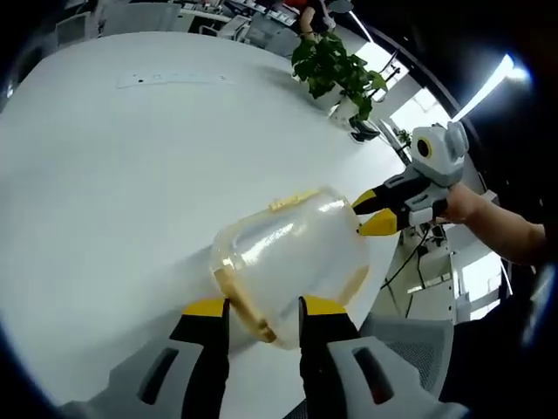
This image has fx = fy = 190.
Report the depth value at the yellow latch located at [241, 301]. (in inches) 4.4 inches
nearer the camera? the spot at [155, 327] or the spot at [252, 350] The spot at [155, 327]
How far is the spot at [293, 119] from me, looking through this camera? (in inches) 16.7 inches
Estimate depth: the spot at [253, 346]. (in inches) 6.1 inches
